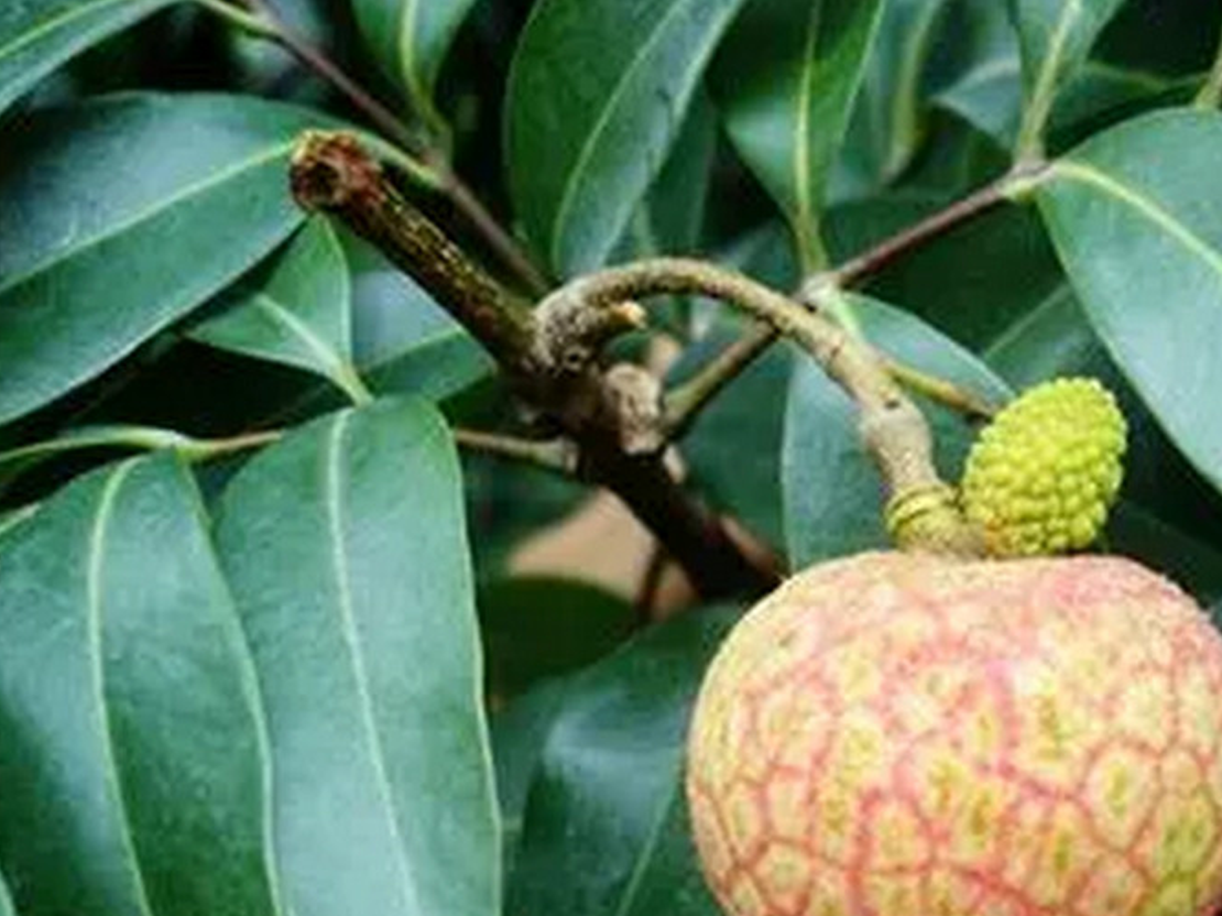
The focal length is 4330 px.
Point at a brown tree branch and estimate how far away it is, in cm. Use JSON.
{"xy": [530, 363], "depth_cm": 28.6}
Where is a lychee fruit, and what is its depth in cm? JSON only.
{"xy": [973, 803], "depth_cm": 24.9}
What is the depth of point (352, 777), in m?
0.261
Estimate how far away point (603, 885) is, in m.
0.282
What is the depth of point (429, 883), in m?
0.256
